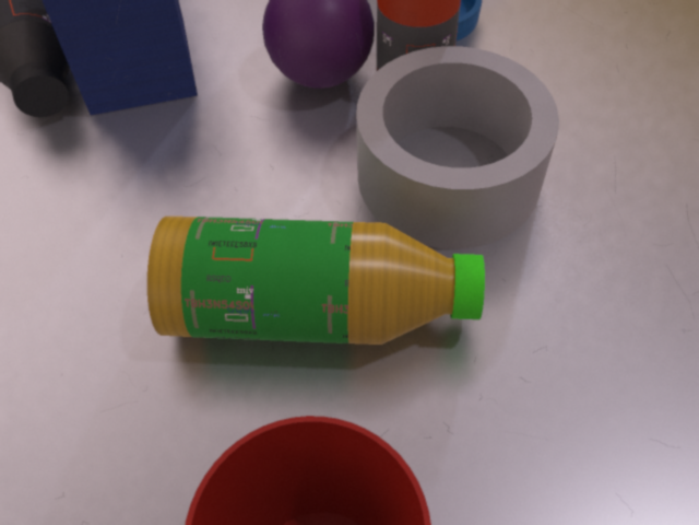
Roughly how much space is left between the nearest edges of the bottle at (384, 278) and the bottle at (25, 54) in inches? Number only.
5.3

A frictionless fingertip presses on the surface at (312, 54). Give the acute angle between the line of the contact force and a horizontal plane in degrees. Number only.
14

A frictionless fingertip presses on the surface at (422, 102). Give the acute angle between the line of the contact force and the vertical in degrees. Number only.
90

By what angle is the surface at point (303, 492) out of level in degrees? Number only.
82

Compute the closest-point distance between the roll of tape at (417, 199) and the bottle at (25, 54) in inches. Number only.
6.9

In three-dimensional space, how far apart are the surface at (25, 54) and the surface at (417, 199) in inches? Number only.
9.6

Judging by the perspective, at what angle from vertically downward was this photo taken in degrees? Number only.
35

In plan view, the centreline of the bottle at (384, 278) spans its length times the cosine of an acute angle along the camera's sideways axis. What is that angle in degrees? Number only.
3

